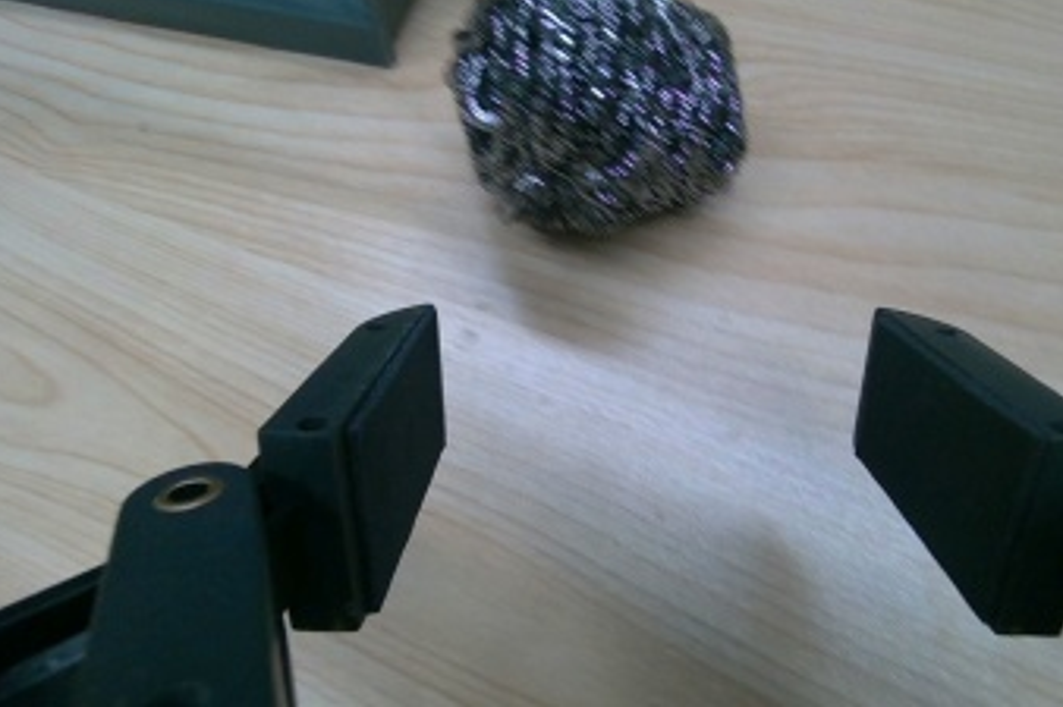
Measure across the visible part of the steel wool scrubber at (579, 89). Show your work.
True size: about 5.9 cm
Edges: (459, 125), (731, 45)
Apparent size = sqrt((731 - 459)^2 + (125 - 45)^2) = 284 px
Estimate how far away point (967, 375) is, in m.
0.076
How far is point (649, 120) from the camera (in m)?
0.129
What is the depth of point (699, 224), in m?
0.164
